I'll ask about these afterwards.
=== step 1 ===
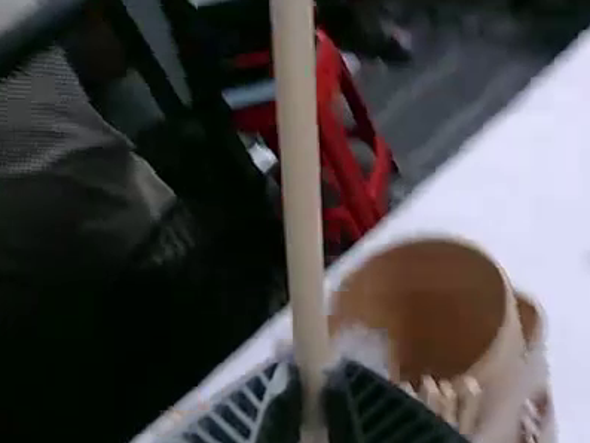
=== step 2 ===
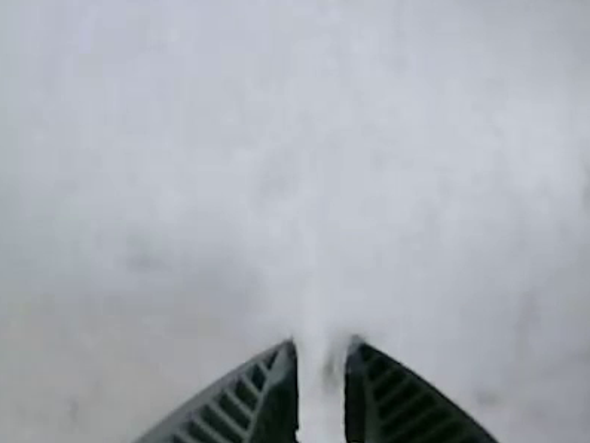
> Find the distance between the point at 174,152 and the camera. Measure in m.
That's 0.17 meters.
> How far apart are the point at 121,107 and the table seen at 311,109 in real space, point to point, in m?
Approximately 0.05 meters.
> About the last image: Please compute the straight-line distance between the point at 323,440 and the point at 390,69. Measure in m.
It comes to 0.09 meters.
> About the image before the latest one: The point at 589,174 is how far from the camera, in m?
It's roughly 0.50 meters from the lens.
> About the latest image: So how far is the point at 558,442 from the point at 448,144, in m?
Close to 0.08 meters.
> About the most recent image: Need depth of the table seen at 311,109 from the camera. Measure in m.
Roughly 0.17 meters from the viewpoint.
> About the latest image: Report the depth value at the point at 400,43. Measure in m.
Close to 0.17 meters.
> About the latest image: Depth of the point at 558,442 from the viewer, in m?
The depth is 0.15 meters.
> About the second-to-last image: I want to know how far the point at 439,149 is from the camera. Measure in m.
It's about 1.58 meters away.
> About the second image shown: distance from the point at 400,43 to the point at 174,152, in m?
Looks like 0.06 meters.
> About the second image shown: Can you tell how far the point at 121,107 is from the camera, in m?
Roughly 0.18 meters from the viewpoint.
